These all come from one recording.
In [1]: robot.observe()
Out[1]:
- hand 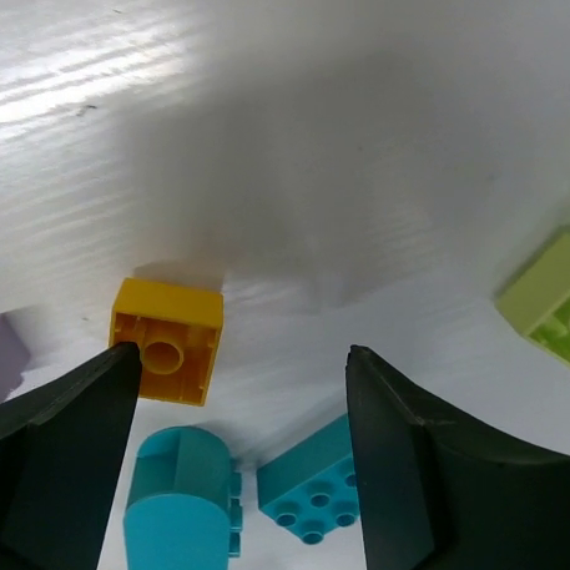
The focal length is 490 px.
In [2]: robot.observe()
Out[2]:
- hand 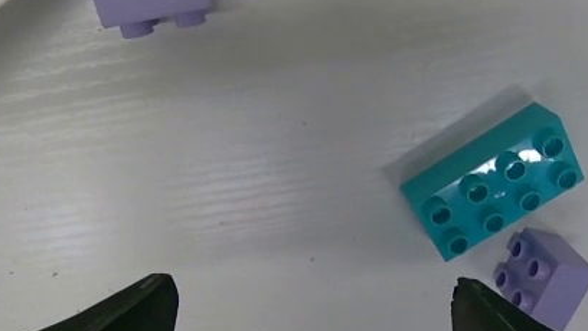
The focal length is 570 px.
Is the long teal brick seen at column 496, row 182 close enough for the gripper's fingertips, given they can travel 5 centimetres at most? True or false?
false
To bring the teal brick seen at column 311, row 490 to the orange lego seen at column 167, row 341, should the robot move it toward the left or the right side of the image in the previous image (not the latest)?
left
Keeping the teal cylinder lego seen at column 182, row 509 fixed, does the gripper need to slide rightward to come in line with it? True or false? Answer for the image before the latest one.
false
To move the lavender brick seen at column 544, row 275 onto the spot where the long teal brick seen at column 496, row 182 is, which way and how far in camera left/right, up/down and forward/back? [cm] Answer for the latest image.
2.4 to the left, 3.7 up, 1.4 back
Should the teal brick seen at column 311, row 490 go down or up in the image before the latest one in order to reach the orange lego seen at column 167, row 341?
up
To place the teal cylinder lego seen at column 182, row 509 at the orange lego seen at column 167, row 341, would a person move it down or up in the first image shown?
up
